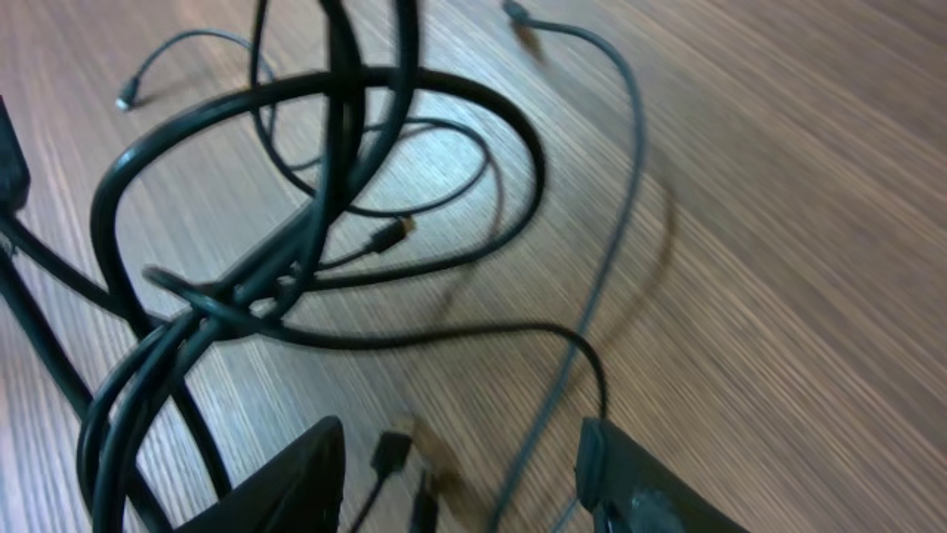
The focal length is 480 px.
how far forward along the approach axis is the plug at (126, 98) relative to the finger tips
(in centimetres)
29.2 cm
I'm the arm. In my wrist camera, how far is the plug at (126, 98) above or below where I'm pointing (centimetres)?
3.8 cm up
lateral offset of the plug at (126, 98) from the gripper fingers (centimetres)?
25.1 cm left
